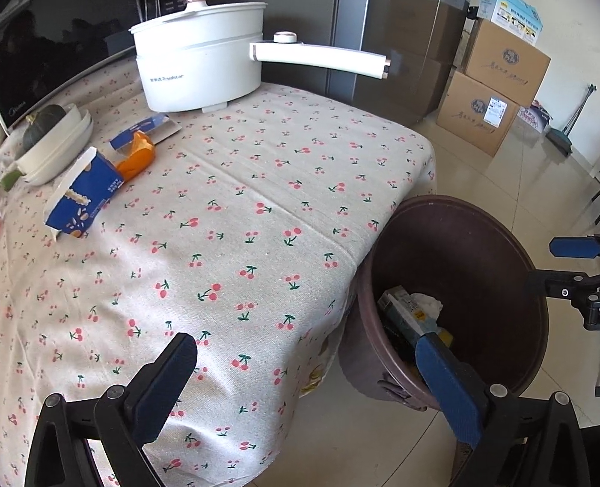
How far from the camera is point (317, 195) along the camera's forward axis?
0.792 ft

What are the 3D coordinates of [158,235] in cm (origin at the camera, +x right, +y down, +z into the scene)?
(-12.6, -0.9, 21.0)

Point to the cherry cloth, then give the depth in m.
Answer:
(239, 228), 0.214 m

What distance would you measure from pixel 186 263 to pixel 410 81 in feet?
2.62

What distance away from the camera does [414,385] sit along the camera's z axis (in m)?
0.17

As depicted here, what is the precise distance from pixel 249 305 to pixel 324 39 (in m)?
0.54

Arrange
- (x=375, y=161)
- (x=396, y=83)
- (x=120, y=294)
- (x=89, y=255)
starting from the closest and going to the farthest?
(x=120, y=294)
(x=89, y=255)
(x=375, y=161)
(x=396, y=83)

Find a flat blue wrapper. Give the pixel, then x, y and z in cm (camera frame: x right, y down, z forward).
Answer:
[147,132], at (-20.3, -15.1, 28.5)

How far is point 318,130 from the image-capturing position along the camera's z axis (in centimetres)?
32.6

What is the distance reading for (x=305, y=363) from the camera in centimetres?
19.4

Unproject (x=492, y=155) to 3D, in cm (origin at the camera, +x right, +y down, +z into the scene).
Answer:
(88.6, -42.7, 93.3)

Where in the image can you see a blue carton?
[81, 198]

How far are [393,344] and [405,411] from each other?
152 mm

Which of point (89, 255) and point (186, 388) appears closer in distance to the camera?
point (186, 388)

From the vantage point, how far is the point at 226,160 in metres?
0.28

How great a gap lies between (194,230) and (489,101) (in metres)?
1.21

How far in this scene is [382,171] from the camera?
10.72 inches

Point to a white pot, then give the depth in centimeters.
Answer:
(200, 66), 29.8 centimeters

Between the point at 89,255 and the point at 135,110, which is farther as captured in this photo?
the point at 135,110

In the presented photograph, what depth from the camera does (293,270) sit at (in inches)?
7.50

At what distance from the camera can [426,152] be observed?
0.31 meters
